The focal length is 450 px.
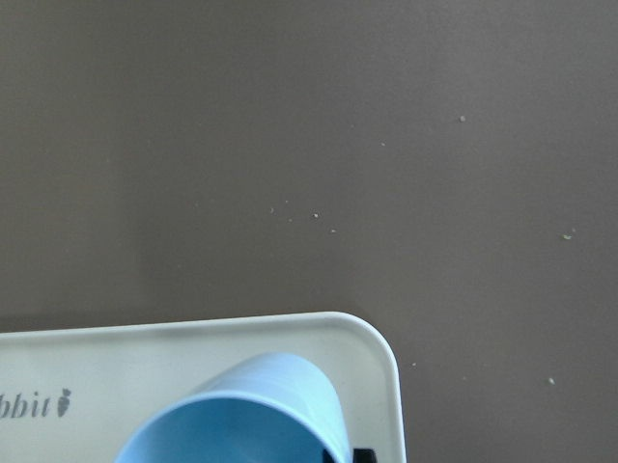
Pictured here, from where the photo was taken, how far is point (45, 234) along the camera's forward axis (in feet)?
0.88

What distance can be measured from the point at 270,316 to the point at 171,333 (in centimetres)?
6.0

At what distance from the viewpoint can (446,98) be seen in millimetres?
246

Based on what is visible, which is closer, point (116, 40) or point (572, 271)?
point (572, 271)

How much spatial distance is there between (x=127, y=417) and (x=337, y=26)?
25.6 cm

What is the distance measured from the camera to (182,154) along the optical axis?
0.855 feet

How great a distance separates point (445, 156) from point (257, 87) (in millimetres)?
113

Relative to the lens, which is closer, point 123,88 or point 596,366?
point 596,366

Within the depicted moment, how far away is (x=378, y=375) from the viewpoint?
0.24m

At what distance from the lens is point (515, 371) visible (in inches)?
9.51

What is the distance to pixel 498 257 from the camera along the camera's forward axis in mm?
243

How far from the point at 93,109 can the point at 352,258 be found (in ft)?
0.58

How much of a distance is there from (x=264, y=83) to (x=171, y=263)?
4.63 inches

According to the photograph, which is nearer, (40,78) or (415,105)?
(415,105)

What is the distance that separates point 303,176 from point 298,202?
0.59 inches

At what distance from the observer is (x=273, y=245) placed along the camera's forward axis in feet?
0.84

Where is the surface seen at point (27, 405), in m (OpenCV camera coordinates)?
(-0.170, 0.106, 0.267)

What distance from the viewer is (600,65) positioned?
238 mm

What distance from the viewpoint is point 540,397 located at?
0.24 m

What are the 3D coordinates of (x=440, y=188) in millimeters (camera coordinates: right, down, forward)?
(72, -23, 246)

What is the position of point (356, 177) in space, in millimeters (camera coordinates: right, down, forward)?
(26, -30, 251)
